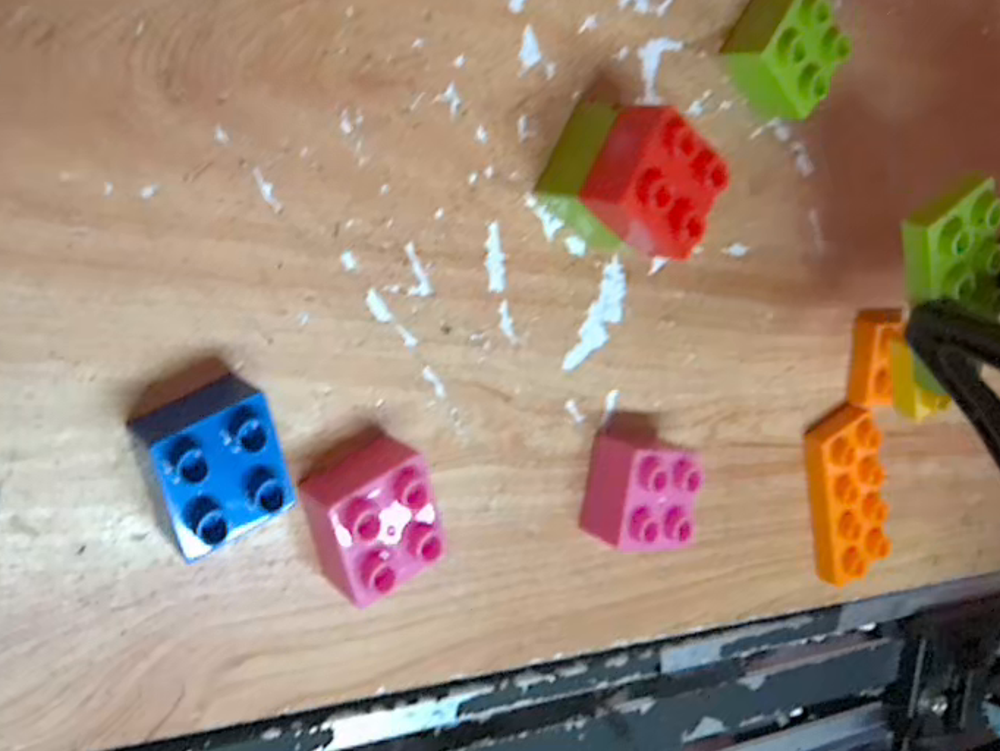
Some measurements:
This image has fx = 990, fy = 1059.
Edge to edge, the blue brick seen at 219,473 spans 3 centimetres.
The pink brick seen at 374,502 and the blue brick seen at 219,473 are 5 centimetres apart.
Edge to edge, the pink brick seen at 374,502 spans 4 centimetres.
